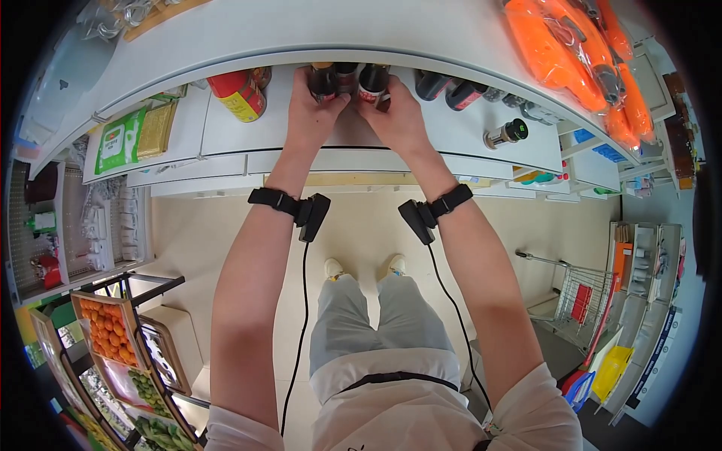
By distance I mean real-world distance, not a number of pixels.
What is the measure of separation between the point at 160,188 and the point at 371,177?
911mm

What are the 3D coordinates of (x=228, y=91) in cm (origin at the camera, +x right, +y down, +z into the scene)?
(-19.4, -19.7, 26.2)

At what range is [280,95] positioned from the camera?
1.240ft

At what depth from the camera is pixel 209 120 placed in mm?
367

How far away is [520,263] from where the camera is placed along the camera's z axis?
4.673 feet

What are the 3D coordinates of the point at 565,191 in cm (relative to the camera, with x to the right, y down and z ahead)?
(127.7, -19.5, 100.1)

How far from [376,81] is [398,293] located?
69.9cm

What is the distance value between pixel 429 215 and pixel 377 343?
0.385 metres

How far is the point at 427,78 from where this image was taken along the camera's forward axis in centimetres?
34.5

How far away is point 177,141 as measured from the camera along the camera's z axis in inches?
14.12

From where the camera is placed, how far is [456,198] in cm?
29.6

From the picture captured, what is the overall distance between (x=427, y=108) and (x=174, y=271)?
66.49 inches

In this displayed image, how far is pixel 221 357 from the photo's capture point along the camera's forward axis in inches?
7.86

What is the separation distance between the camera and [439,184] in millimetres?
303

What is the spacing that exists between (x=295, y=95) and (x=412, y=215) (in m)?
0.247

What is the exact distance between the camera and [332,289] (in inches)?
31.41

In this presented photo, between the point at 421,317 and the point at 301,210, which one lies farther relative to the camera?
the point at 421,317

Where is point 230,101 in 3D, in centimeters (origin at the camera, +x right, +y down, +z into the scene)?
(-19.8, -18.7, 28.1)

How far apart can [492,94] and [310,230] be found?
1.554 ft
